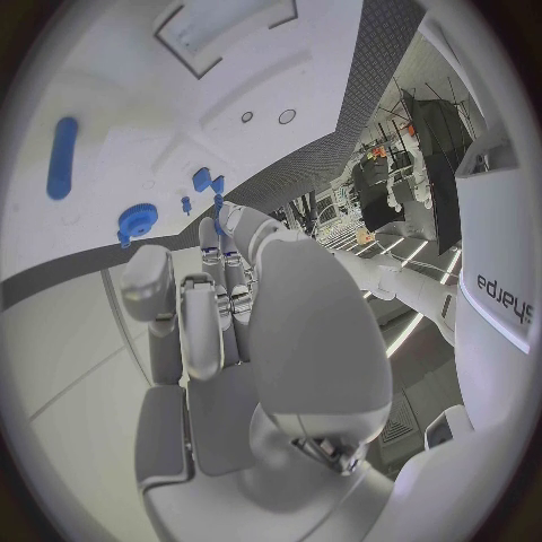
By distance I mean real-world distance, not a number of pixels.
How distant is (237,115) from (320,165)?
0.30 meters

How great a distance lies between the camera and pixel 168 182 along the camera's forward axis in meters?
0.16

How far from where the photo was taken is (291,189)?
1.498 ft

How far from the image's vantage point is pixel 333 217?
2.16 meters

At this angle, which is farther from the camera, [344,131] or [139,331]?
[139,331]

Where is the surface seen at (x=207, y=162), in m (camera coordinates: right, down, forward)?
(-0.073, -0.108, 0.163)

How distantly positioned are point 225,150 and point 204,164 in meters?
0.03

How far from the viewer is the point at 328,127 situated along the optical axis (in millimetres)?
190

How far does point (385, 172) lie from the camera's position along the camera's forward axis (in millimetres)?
1229

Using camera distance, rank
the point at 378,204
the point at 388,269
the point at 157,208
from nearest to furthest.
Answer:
the point at 157,208 < the point at 388,269 < the point at 378,204

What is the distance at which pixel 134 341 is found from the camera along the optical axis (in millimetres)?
705

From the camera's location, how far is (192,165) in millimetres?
154

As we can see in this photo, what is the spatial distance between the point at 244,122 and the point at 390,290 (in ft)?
1.60

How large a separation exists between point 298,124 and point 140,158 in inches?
7.41

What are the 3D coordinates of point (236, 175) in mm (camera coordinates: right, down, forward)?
(-50, -129, 237)

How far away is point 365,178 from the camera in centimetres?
139.2

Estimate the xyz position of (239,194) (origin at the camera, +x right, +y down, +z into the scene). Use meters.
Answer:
(-0.060, -0.140, 0.334)

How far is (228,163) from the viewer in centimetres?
19.1

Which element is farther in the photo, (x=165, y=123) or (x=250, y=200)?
(x=250, y=200)

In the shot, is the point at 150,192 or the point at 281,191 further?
the point at 281,191

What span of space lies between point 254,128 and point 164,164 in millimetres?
105

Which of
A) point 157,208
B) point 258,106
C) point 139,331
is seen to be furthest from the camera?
point 139,331

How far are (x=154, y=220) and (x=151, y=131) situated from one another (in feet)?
0.45
